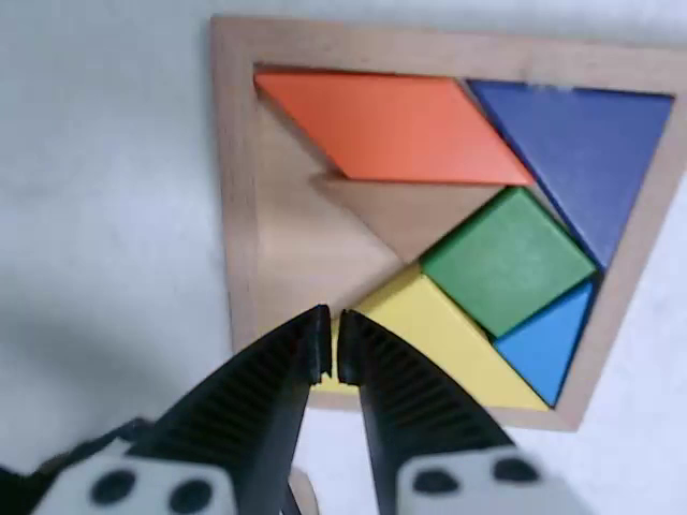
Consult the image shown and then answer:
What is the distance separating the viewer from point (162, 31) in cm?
14.3

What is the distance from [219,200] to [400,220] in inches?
2.50

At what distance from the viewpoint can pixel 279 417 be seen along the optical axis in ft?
0.309

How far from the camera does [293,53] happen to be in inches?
5.41

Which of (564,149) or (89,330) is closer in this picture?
(564,149)

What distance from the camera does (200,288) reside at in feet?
0.626

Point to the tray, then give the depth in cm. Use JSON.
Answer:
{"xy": [234, 194], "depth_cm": 16.5}

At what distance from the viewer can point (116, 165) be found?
6.57 inches

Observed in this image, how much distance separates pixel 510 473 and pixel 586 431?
0.522ft

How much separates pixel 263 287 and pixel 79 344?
0.312 ft

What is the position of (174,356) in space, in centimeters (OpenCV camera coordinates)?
(-7.9, 4.3, 21.3)

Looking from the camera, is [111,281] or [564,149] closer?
[564,149]

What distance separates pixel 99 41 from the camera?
0.147 metres

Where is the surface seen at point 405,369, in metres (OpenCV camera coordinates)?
(0.011, 0.024, 0.102)

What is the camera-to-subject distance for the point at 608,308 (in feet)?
0.548

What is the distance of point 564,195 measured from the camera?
0.148m

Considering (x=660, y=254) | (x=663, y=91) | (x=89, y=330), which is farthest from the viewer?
(x=89, y=330)

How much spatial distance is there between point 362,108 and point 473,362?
0.346 feet
